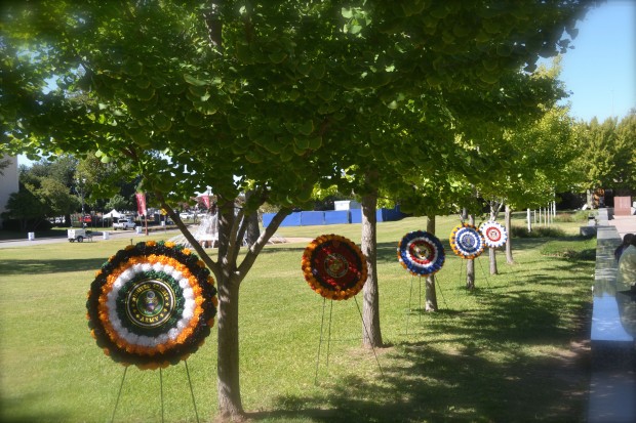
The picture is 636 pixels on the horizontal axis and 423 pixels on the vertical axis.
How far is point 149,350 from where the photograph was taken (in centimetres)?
535

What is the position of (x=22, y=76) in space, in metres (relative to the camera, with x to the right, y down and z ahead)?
(-2.65, -1.21, 5.06)

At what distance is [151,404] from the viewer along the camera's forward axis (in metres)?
7.25

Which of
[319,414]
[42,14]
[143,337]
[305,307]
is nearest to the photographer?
[42,14]

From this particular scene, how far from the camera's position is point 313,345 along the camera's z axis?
404 inches

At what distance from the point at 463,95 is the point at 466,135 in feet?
5.83

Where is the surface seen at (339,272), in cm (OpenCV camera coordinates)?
(32, 93, 855)

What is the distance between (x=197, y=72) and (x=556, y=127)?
18.7 metres

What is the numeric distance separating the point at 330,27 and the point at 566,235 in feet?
111

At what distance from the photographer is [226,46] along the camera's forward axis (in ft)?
20.4

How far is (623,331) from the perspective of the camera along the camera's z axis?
684 centimetres

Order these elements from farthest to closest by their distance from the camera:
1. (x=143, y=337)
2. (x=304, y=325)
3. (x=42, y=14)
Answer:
(x=304, y=325) → (x=143, y=337) → (x=42, y=14)

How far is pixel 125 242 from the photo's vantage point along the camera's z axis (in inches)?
1713

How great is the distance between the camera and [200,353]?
9.95 metres

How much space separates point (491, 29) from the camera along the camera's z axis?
405 cm

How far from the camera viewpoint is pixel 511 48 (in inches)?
176

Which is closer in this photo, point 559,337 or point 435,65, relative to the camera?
point 435,65

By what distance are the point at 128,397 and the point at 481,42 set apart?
619 centimetres

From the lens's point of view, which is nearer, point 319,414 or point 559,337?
point 319,414

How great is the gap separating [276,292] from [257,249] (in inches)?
420

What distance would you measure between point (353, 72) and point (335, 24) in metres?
1.04

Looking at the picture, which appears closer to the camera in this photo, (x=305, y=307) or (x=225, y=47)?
(x=225, y=47)

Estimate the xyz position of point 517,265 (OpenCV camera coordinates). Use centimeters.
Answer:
(778, 212, 2202)
